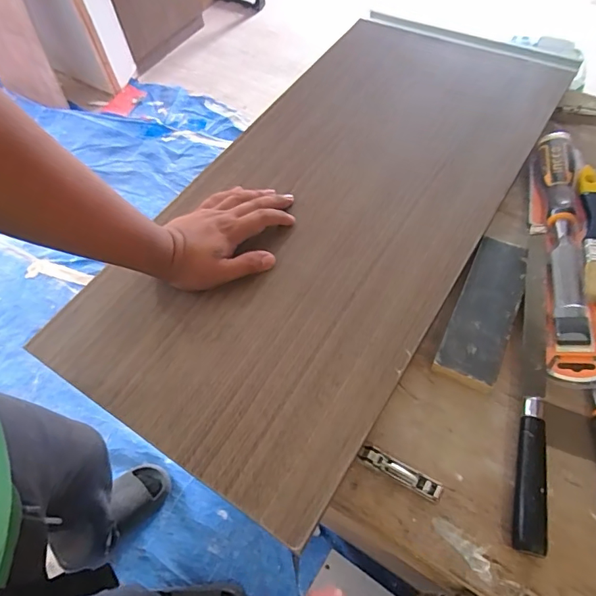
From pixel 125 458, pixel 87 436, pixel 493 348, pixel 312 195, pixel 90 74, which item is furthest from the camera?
pixel 90 74

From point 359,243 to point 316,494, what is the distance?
269mm

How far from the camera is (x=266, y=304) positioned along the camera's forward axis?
0.48m

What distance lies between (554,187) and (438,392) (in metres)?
0.28

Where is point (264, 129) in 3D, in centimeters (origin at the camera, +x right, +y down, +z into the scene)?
(-4.8, -23.6, 64.1)

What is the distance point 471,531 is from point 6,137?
1.523 feet

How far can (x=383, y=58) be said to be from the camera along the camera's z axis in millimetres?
703

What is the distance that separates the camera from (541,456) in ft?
1.27

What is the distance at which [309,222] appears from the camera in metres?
0.54

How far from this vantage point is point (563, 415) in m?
0.43

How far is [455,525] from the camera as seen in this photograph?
388mm

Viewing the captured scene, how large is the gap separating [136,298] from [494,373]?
376mm

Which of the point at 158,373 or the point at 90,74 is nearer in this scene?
the point at 158,373

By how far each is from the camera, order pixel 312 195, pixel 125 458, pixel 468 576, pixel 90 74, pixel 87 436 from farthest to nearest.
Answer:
1. pixel 90 74
2. pixel 125 458
3. pixel 87 436
4. pixel 312 195
5. pixel 468 576

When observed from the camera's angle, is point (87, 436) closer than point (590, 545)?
No

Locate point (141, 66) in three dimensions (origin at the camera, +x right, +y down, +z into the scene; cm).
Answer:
(-71.8, -106.1, 209.1)

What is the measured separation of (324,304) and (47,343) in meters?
0.29

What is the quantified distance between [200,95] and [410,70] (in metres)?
1.47

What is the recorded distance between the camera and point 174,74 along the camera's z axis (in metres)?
2.08

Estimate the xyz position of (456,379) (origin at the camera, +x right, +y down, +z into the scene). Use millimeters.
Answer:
(156, 80, 449)

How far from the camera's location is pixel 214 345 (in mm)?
462

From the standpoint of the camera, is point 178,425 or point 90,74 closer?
point 178,425

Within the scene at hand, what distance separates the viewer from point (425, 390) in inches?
17.71
